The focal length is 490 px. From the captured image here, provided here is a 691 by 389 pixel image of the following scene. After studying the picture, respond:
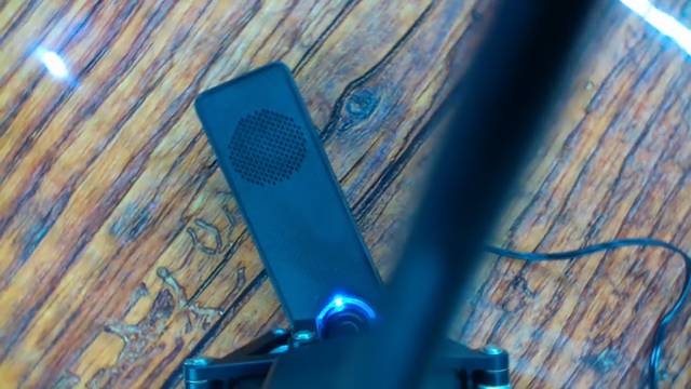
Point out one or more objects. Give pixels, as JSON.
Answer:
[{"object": "thin black cable", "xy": [584, 252]}]

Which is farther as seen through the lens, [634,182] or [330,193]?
[634,182]

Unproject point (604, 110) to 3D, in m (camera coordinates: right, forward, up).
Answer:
(0.181, 0.348, 0.064)

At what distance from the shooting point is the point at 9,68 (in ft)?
1.075

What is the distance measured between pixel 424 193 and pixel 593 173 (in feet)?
0.400

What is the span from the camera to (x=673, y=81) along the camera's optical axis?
1.147ft

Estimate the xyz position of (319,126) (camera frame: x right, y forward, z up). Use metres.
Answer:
(-0.021, 0.339, 0.052)

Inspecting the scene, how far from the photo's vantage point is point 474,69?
344 mm

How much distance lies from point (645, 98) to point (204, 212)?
32.1 cm

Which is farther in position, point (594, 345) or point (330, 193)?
point (594, 345)

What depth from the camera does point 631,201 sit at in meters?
0.349

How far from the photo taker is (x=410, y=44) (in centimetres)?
34.1

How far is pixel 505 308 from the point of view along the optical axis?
0.344m

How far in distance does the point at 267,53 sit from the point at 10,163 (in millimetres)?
187

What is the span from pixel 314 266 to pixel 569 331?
19.5 centimetres

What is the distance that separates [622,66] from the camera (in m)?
0.349

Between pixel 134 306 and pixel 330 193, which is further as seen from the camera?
pixel 134 306

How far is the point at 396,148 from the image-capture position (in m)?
0.341
